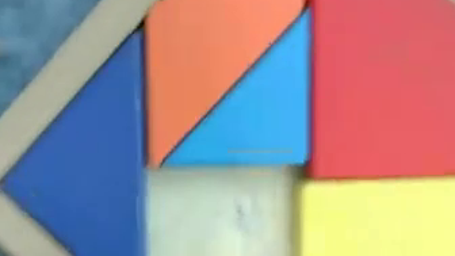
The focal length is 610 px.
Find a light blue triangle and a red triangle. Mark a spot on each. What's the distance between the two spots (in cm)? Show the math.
Light blue triangle: pixel (251, 117), depth: about 14.0 cm
Red triangle: pixel (420, 54), depth: about 13.8 cm
Offset in the image plane: about 4.0 cm
Depth offset = 14.0 - 13.8 = 0.2 cm
Total distance = sqrt(offset in the image plane^2 + depth offset^2) = sqrt(4.0^2 + 0.2^2) = 4.0 cm
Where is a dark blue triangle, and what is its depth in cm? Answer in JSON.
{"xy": [84, 172], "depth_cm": 14.4}
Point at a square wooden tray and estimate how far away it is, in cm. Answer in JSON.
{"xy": [39, 235], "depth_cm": 14.7}
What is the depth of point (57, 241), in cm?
14.8
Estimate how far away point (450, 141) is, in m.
0.14
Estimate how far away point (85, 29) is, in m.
0.14
